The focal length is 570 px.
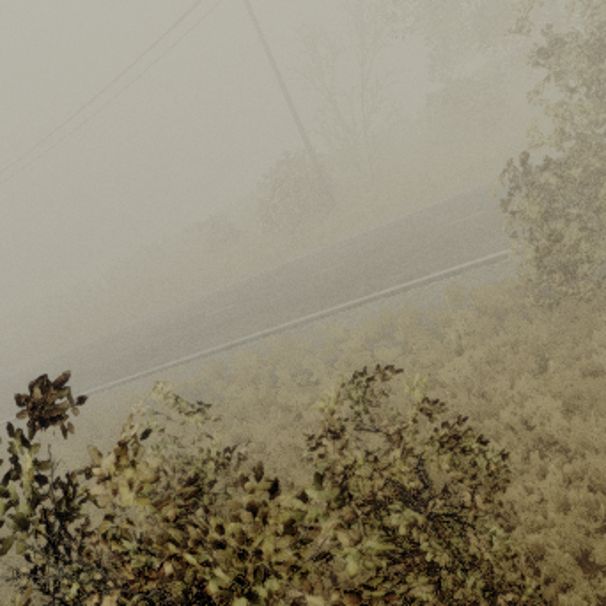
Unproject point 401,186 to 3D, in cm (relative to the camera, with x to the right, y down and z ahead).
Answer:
(445, -535, 2856)

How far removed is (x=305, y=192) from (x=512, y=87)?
14831mm

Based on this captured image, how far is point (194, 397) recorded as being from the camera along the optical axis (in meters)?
17.7

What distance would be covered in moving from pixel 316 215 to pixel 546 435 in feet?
71.4

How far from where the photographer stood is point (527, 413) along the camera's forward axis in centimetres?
1028

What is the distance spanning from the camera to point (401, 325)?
15.5 metres

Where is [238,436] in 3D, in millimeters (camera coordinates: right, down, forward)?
(-1724, 3512, 14400)

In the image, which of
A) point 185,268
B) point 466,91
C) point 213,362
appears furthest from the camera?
point 185,268

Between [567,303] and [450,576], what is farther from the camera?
[567,303]

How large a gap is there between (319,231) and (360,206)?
284cm

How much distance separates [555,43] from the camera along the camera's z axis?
11790 millimetres

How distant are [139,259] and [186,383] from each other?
26822 mm

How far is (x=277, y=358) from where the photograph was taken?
17.1 metres

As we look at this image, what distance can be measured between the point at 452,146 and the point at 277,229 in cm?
980

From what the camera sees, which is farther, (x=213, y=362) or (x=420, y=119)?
(x=420, y=119)

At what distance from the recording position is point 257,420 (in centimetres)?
1439

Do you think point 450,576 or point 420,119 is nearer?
point 450,576

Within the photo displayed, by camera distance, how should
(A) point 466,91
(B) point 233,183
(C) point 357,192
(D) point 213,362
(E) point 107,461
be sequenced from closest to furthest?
(E) point 107,461 → (D) point 213,362 → (A) point 466,91 → (C) point 357,192 → (B) point 233,183

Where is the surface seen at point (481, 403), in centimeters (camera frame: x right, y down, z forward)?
(346, 204, 1170)

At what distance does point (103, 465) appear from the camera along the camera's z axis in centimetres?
316

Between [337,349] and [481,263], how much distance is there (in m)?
4.71
